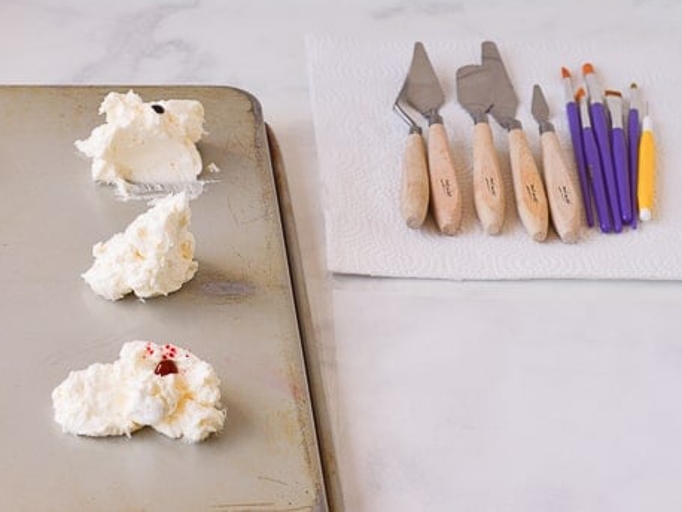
Sanity check: how long is the frosting smear on tray near (x=143, y=395) really?
0.11 m.

the frosting smear on tray near (x=143, y=395) or the offset spatula near (x=517, y=148) nearer to camera
The frosting smear on tray.

Depth estimate for the paintbrush near (x=603, y=143), please.
1.79 m.

Depth reading at the wooden handle near (x=527, y=186)?
1.72 m.

